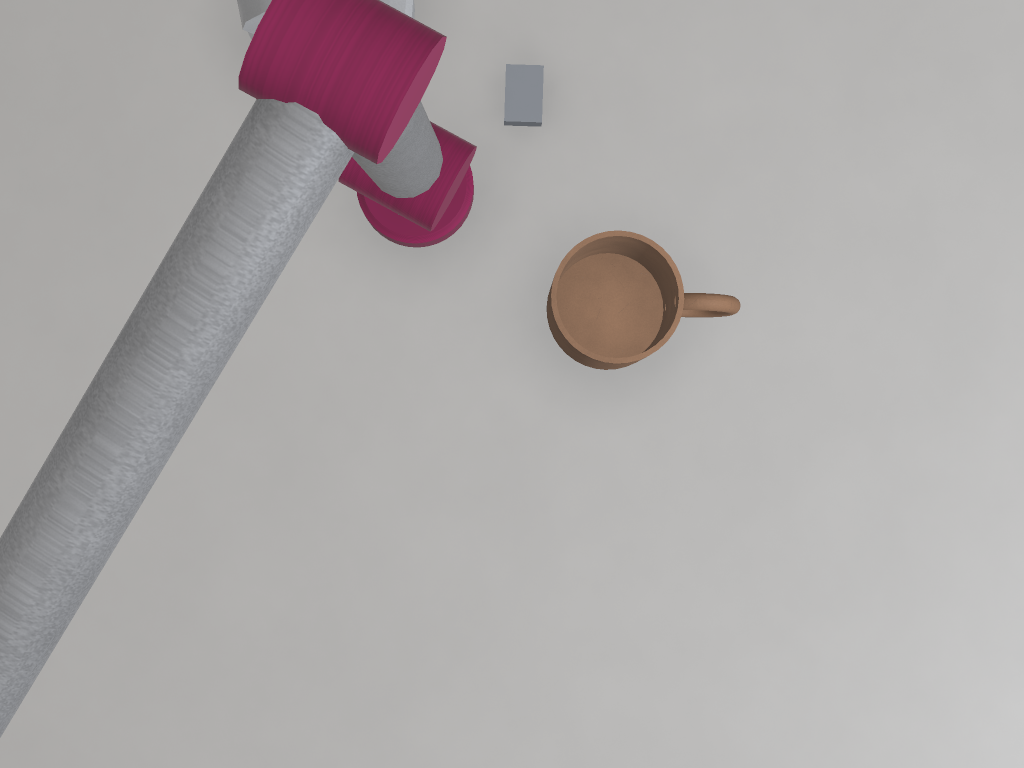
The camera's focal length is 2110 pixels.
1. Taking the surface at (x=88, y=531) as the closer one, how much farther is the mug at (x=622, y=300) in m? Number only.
0.47
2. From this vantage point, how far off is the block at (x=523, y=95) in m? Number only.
1.26
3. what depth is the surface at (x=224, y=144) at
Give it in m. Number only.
1.28
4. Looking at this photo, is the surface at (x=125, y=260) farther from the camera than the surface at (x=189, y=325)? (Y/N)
Y.
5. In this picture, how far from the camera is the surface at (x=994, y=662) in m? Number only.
1.27
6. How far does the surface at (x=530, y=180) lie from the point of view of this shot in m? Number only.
1.28
